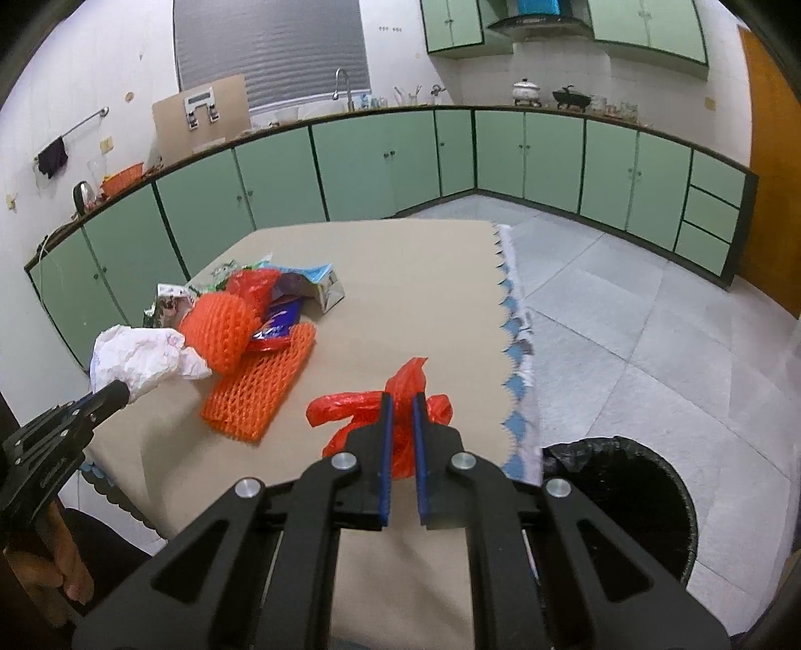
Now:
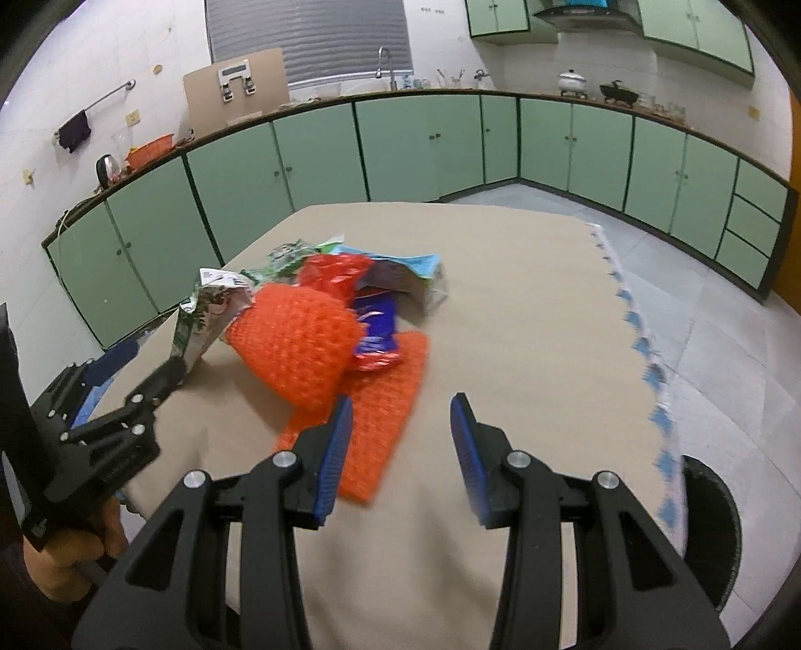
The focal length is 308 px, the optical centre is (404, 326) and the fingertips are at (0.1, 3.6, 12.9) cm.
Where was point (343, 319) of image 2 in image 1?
[243, 311]
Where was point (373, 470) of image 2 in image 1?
[261, 419]
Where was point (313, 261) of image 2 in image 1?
[235, 276]
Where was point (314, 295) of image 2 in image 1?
[227, 297]
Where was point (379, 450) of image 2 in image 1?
[267, 406]
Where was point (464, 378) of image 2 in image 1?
[345, 357]
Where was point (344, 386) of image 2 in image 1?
[249, 361]
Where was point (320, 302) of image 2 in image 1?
[229, 300]
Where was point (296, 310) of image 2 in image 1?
[215, 307]
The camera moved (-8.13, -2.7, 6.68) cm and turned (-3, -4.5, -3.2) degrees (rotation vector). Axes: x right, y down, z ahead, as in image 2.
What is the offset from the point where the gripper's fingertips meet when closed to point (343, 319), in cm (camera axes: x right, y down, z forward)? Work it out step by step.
In image 1: (243, 311)
Lens distortion: too large to triangulate
Depth by eye ≈ 17.4 cm
Right of the camera = (x - centre x) × depth / focal length = (343 - 404) × 17.4 / 308 = -3.4 cm
Down from the camera = (y - centre y) × depth / focal length = (319 - 326) × 17.4 / 308 = -0.4 cm
From the fingertips = (right, down, depth) - fingertips = (-3.4, -0.4, 17.4) - (0.1, 3.6, 12.9) = (-3.5, -4.0, 4.5) cm
Is that point where the fingertips would close? no
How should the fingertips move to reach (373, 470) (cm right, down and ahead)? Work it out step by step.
In image 1: (261, 419)
Lens distortion: too large to triangulate
Depth by eye ≈ 15.8 cm
Right of the camera ≈ -1.7 cm
Down from the camera ≈ 8.0 cm
From the fingertips = (right, down, depth) - fingertips = (-1.7, 8.0, 15.8) - (0.1, 3.6, 12.9) = (-1.8, 4.4, 2.9) cm
Is that point where the fingertips would close? no
